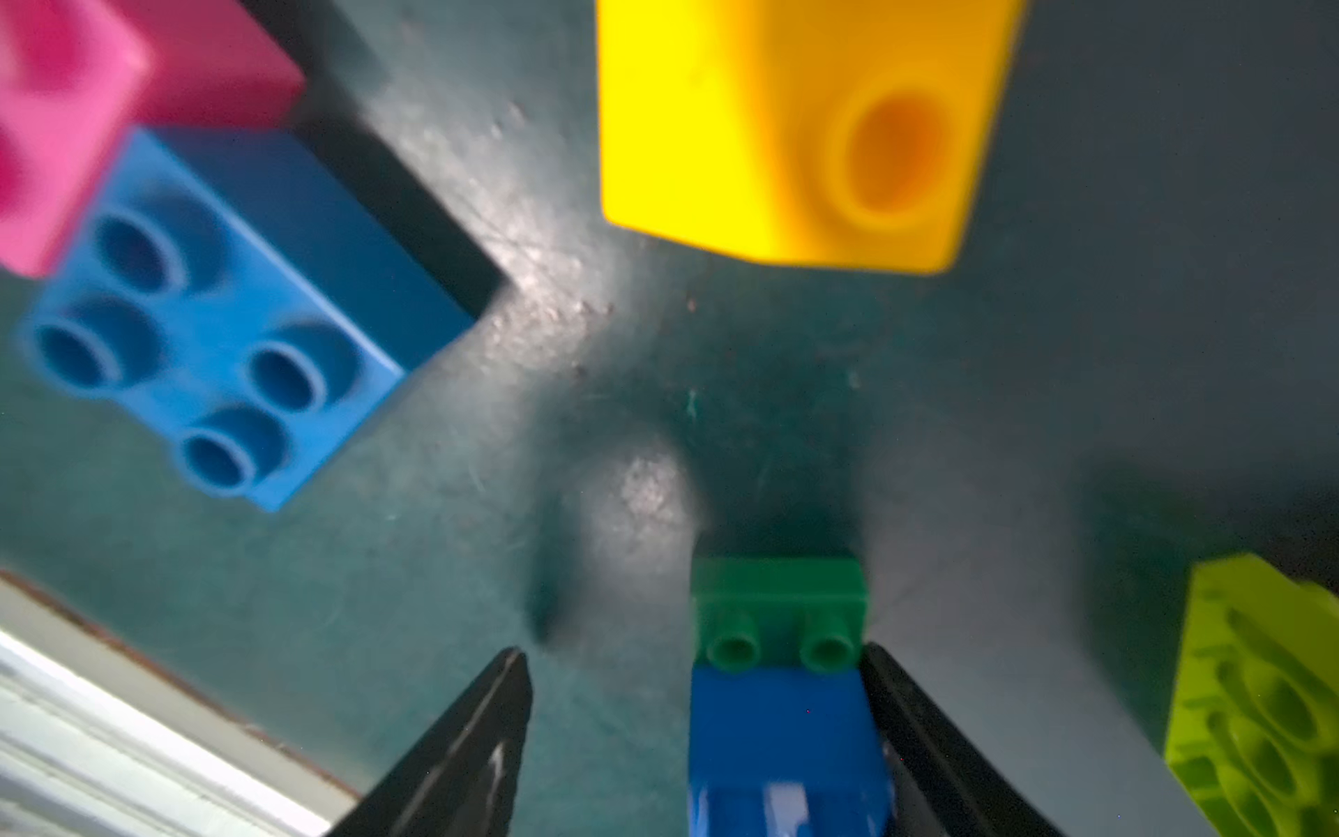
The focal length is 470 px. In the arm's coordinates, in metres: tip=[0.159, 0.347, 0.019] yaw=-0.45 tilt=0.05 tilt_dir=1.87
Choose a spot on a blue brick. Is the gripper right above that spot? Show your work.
Blue brick: at (787, 731)
Where the gripper would land: (680, 642)
Offset right in the image ≈ 0.018 m
Offset up in the image ≈ 0.010 m (as if seen from straight overhead; perspective puts the point's pixel below the landing spot)
Image right, in the arm's axes = (cos(yaw), sin(yaw)) = (cos(-0.45), sin(-0.45)) = (0.900, -0.435)
Image up, in the arm's axes = (-sin(yaw), cos(yaw)) = (0.435, 0.900)
Move = offset right · image right + offset up · image up = 0.018 · (0.900, -0.435) + 0.010 · (0.435, 0.900) = (0.021, 0.001) m
New position = tip + move = (0.159, 0.347) + (0.021, 0.001) = (0.180, 0.348) m
Distance to move = √(0.021² + 0.001²) = 0.021 m
Lined up (within 0.02 m)? 0.021 ≥ 0.02, so no
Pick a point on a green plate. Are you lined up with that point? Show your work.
Green plate: at (778, 593)
Where the gripper would land: (680, 642)
Offset right in the image ≈ 0.017 m
Offset up in the image ≈ 0.025 m
Image right, in the arm's axes = (cos(yaw), sin(yaw)) = (cos(-0.45), sin(-0.45)) = (0.900, -0.435)
Image up, in the arm's axes = (-sin(yaw), cos(yaw)) = (0.435, 0.900)
Move = offset right · image right + offset up · image up = 0.017 · (0.900, -0.435) + 0.025 · (0.435, 0.900) = (0.026, 0.015) m
New position = tip + move = (0.159, 0.347) + (0.026, 0.015) = (0.185, 0.362) m
Distance to move = √(0.026² + 0.015²) = 0.030 m
Lined up (within 0.02 m)? 0.030 ≥ 0.02, so no
